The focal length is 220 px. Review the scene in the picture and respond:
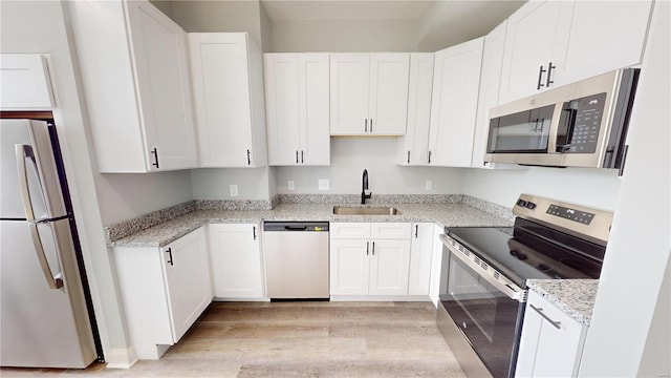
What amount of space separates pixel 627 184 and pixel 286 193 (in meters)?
2.51

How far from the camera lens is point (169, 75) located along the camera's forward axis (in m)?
1.74

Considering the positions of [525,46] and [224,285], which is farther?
[224,285]

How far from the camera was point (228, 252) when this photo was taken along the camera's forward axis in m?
2.17

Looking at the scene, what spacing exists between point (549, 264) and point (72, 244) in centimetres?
288

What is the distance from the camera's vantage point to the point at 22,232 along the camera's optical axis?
54.9 inches

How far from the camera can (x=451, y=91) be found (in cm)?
212

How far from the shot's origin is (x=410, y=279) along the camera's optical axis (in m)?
2.24

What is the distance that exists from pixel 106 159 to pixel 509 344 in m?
2.61

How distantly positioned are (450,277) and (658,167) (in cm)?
141

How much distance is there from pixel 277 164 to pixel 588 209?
95.6 inches

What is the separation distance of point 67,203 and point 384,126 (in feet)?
8.22

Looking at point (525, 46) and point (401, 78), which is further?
point (401, 78)

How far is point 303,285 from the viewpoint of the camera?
2266mm

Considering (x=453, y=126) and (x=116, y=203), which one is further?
(x=453, y=126)

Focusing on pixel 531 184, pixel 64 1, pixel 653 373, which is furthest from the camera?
pixel 531 184

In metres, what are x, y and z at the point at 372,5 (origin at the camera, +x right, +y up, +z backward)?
(0.37, 1.80, -2.22)

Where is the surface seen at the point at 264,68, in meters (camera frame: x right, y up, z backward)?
(-0.70, 1.19, -2.23)

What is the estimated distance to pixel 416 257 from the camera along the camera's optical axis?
86.6 inches

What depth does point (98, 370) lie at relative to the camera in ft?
5.27

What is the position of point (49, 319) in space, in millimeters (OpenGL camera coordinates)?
(-1917, -876, -1509)

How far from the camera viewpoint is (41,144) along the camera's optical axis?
1.34 metres

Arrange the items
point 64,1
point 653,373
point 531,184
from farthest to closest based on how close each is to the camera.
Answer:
point 531,184
point 64,1
point 653,373
